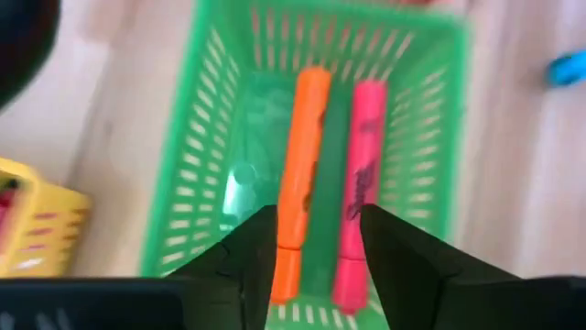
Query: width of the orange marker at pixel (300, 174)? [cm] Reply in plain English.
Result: About 1.7 cm, judging by the image.
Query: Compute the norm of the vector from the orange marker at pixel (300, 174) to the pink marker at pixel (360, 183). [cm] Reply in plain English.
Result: About 3.0 cm.
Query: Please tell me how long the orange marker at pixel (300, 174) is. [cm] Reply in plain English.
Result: It comes to about 12.4 cm.
